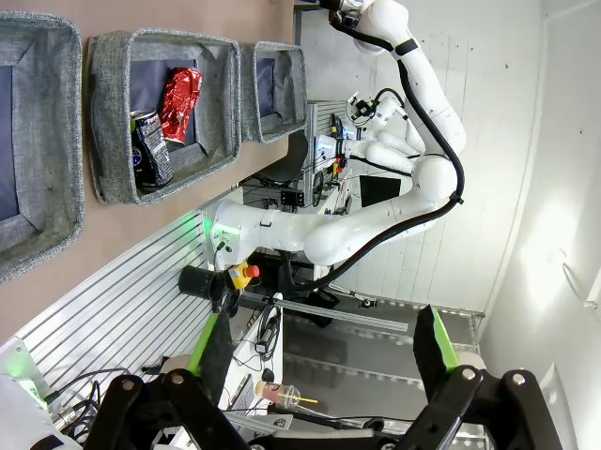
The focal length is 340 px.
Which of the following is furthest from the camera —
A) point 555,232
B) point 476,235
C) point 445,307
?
point 445,307

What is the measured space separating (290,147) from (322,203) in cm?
64.9

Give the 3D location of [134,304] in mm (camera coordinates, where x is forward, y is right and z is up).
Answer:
(692, -381, -169)

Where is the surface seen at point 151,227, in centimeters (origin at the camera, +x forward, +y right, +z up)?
(52.2, -24.9, 0.3)

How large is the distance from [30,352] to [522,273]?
135.65 inches

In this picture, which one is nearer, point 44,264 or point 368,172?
point 44,264

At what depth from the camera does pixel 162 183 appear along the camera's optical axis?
457mm

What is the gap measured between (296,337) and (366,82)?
2.855 meters

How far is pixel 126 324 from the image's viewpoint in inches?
26.30

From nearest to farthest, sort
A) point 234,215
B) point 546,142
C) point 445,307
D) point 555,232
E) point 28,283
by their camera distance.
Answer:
point 28,283
point 234,215
point 555,232
point 546,142
point 445,307

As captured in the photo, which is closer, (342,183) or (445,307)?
(342,183)

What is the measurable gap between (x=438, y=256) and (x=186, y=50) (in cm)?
355.8

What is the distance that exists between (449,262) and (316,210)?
81.96 inches

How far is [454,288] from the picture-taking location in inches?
142.11

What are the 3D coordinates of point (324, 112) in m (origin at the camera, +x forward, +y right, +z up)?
(2.094, 0.136, 0.754)

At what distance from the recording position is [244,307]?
50.90 inches

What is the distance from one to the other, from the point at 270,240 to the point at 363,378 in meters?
2.682

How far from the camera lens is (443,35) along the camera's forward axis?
2777mm

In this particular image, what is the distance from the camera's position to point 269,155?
3.122 feet

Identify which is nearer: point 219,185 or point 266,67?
point 219,185

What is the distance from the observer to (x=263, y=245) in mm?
968

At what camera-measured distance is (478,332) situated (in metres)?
3.437

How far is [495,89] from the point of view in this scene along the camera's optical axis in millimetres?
2771
